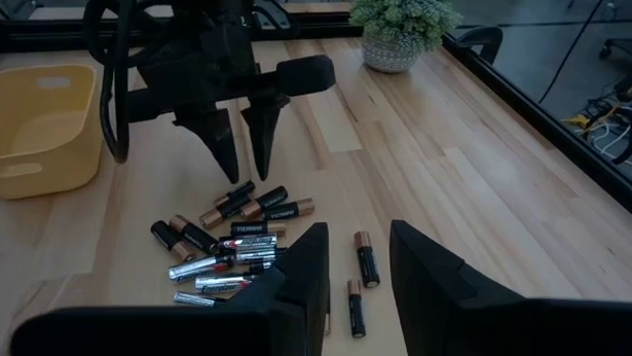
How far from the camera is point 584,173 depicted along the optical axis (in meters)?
0.392

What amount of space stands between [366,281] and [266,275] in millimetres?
216

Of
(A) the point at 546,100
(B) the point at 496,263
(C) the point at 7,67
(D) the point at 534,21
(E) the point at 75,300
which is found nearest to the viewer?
(E) the point at 75,300

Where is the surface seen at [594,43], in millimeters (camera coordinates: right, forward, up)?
(2385, 2820, 1150)

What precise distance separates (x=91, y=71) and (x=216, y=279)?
282 millimetres

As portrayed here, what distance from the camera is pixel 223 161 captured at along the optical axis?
0.315 metres

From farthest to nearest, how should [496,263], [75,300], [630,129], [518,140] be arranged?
[630,129] > [518,140] > [496,263] > [75,300]

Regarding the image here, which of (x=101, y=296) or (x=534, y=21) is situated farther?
(x=534, y=21)

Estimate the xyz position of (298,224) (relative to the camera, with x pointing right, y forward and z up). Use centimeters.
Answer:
(-1.6, 31.5, -4.4)

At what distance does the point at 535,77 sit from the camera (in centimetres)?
232.7

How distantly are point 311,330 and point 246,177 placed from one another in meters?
0.294

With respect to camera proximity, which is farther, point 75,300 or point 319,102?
point 319,102

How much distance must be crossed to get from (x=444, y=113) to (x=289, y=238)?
294 millimetres

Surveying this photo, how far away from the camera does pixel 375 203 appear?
33.9 cm

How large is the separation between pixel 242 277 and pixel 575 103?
258.5 centimetres

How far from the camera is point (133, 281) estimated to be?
266mm

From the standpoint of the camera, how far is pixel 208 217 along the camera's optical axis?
0.997 ft

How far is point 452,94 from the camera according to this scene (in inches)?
19.68

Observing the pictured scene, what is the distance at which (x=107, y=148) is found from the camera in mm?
372

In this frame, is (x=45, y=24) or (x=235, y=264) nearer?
(x=235, y=264)

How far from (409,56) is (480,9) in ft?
11.253

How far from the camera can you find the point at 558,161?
405mm

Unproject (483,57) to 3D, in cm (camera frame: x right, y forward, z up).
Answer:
(30.7, 60.8, 22.1)
